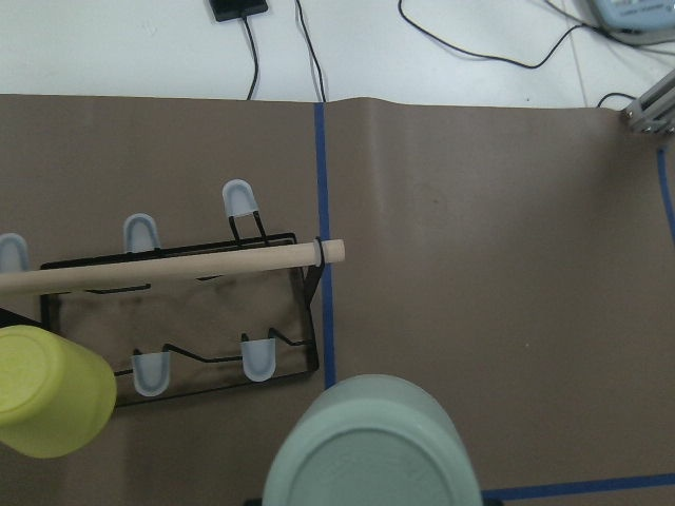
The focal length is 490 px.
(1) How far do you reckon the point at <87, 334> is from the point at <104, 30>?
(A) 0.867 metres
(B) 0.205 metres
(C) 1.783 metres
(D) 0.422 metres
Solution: D
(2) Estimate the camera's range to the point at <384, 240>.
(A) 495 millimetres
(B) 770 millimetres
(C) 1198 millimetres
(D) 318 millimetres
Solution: A
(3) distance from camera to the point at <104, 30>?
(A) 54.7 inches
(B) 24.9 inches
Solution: B
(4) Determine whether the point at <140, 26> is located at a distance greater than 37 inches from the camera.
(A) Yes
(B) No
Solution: B
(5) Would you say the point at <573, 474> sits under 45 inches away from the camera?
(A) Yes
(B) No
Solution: A
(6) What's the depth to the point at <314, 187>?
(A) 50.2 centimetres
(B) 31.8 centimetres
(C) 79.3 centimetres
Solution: A
